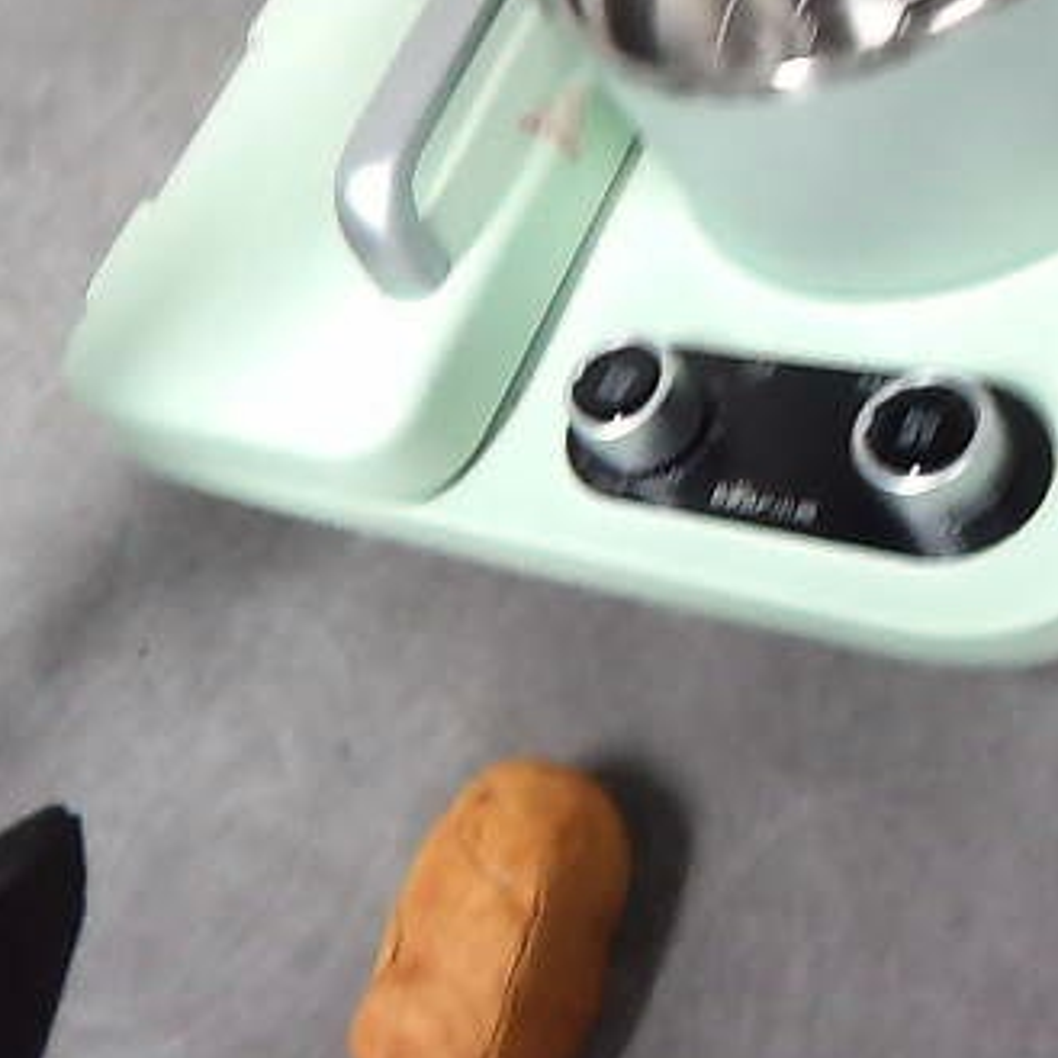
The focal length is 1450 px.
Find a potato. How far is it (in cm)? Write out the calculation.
Location: (487, 940)
Edges: (396, 906), (610, 984)
Apparent span = √((610 - 396)² + (984 - 906)²) = 228 px
Physical span ≈ 5.9 cm
Distance = focal length × physical span / apparent span = 1450 × 5.9 / 228 = 37.5 cm
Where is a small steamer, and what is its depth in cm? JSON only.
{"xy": [889, 43], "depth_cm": 30.0}
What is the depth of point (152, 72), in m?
0.734
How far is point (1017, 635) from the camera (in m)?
0.320
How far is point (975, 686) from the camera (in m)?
0.371
